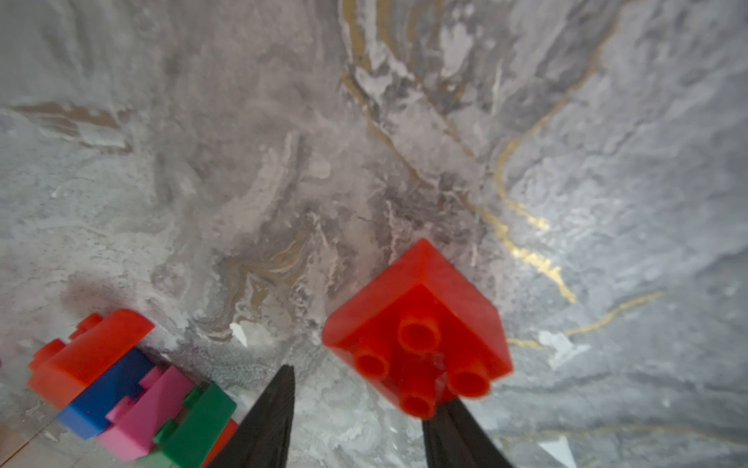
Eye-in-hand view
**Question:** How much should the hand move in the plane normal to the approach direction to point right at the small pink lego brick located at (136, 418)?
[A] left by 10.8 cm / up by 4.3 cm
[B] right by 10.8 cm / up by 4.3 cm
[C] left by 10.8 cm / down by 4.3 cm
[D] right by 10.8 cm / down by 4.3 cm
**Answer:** C

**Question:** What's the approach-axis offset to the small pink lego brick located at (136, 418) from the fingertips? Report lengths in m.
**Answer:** 0.011 m.

